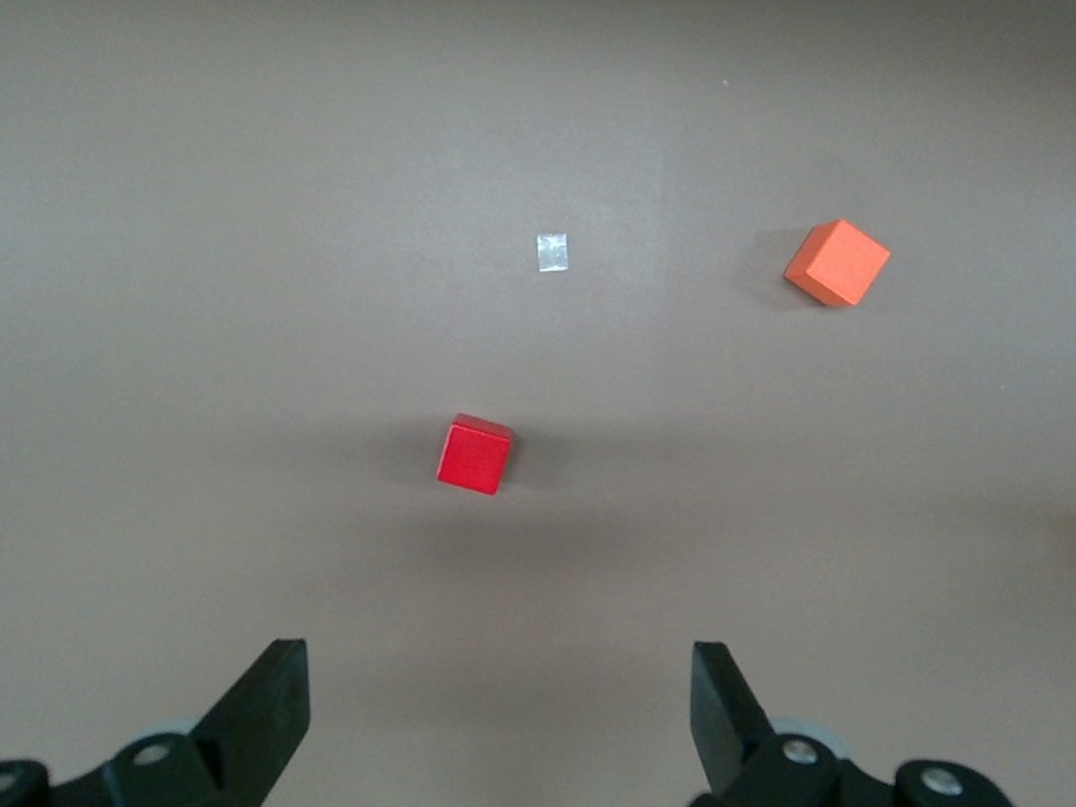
Estimate the camera's range to the orange cube. -> 504 millimeters.
The orange cube less wide than 100 millimeters? -> Yep.
I'm curious how wide the red block near column 476, row 446 is. -> 51 millimeters.
Tell me the distance from the camera to the red block near column 476, row 446. -> 517 millimeters.
